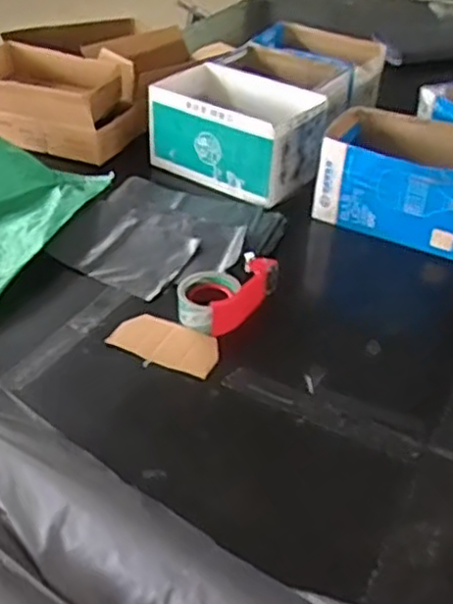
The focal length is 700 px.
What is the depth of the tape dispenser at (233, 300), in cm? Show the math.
Endpoints: (177, 316), (277, 278)
Actual span ≈ 16.2 cm
Apparent span = √((277 - 177)² + (316 - 278)²) = 107 px
Depth = focal length × actual span / apparent span = 700 × 16.2 / 107 = 106.0 cm
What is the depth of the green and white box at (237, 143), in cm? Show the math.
Endpoints: (147, 102), (319, 153)
Actual span ≈ 34.9 cm
Apparent span = √((319 - 147)² + (153 - 102)²) = 179 px
Depth = focal length × actual span / apparent span = 700 × 34.9 / 179 = 136.5 cm
